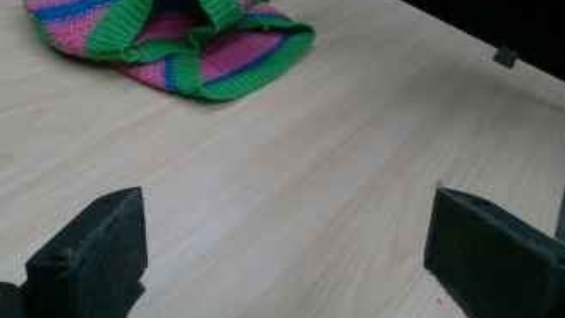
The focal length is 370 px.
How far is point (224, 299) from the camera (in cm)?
15.4
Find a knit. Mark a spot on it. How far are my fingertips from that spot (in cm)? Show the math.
Where the fingertips would meet: at (285, 210), depth ≈ 11.4 cm
Knit: at (191, 35), depth ≈ 25.5 cm
Forward = object depth - fingertip depth = 25.5 - 11.4 = 14.1 cm
Right of the fingertips ≈ -5.3 cm
Down from the fingertips ≈ -11.1 cm
Distance = √(forward² + right² + down²) = √(14.1² + (-5.3)² + (-11.1)²) = 18.7 cm
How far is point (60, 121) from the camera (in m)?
0.200
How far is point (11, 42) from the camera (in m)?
0.235
